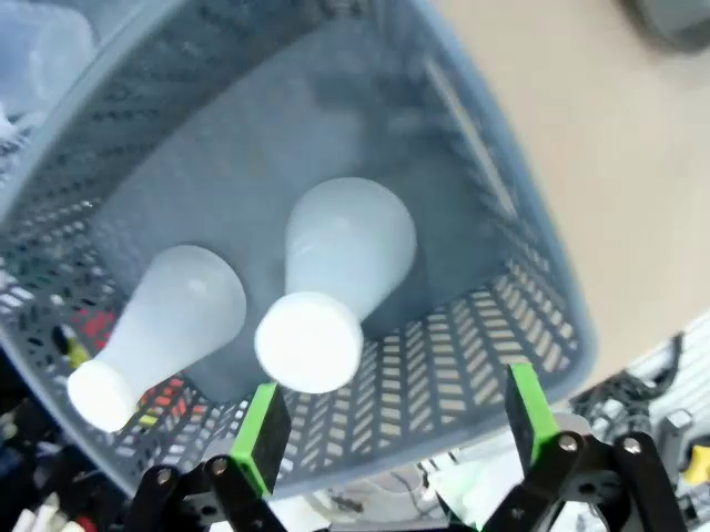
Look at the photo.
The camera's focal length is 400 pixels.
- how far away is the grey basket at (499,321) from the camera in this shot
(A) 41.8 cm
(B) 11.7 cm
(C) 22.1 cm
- C
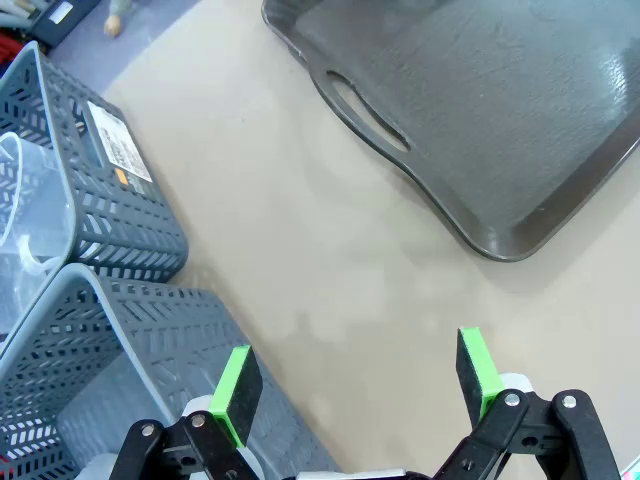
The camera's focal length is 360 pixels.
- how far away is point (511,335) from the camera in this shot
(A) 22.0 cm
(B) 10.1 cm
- A
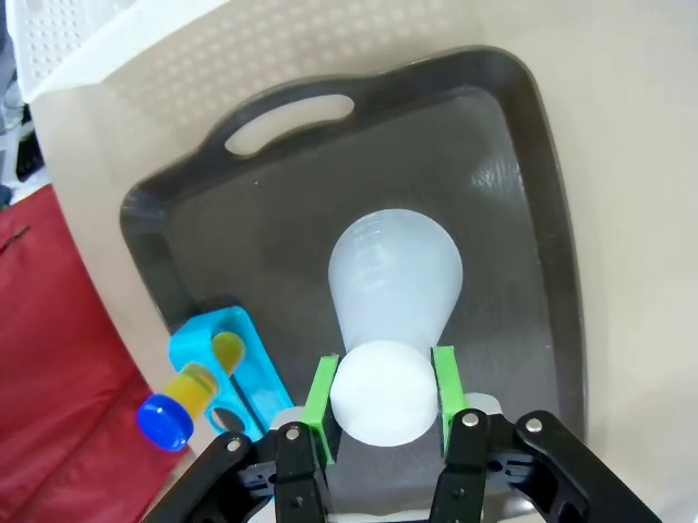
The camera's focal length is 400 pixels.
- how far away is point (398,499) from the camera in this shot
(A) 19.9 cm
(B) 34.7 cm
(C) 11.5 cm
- B
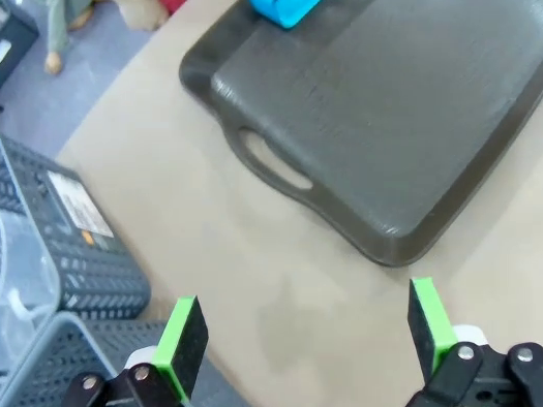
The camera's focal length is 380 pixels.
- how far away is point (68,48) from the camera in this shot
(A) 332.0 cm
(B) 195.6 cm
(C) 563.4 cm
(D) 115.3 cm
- B
